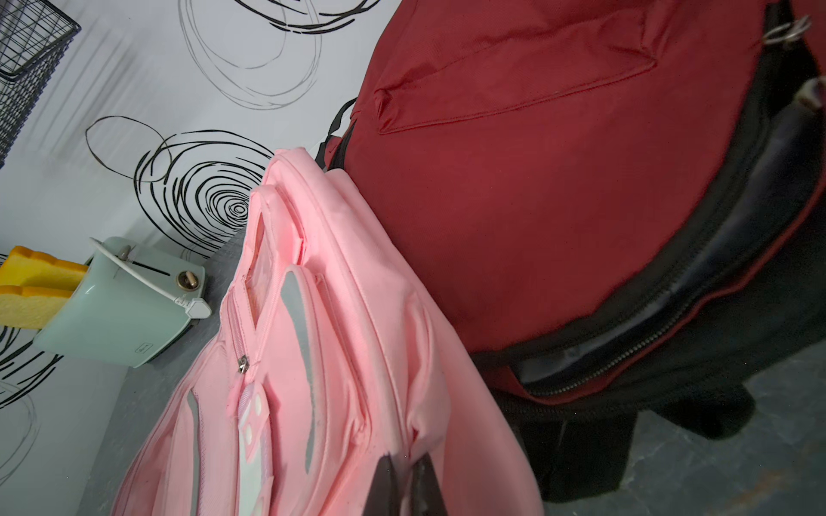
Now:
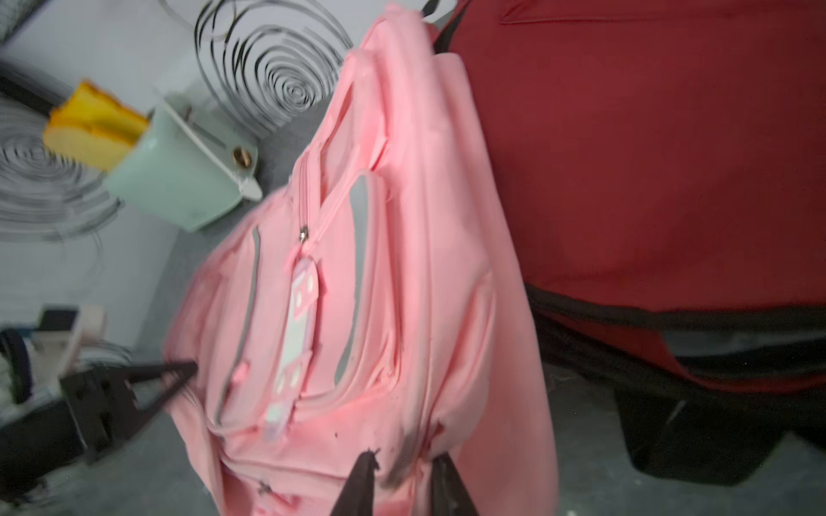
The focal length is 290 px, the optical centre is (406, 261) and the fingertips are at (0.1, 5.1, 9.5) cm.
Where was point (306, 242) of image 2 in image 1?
[248, 370]
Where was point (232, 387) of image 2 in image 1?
out of view
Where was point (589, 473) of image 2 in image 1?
out of view
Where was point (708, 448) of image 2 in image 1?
[591, 459]
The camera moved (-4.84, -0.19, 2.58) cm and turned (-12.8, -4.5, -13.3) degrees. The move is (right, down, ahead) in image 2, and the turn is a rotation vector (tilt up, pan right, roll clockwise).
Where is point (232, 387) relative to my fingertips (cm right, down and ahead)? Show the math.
Match in image 1: out of view, so can't triangulate
Depth ~ 27.4 cm
Right of the camera ~ -16.5 cm
Down from the camera ~ 11.1 cm
From the fingertips = (right, down, depth) - fingertips = (-16.5, 11.1, 27.4) - (0.1, 5.1, 9.5) = (-16.6, 6.0, 17.9) cm
Would closing now pinch that exact spot? no
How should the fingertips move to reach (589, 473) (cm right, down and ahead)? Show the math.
Match in image 1: out of view, so can't triangulate
Depth ~ 17.1 cm
Right of the camera ~ 10.8 cm
Down from the camera ~ 11.7 cm
From the fingertips = (right, down, depth) - fingertips = (10.8, 11.7, 17.1) - (0.1, 5.1, 9.5) = (10.7, 6.6, 7.6) cm
Would closing now pinch that exact spot? no
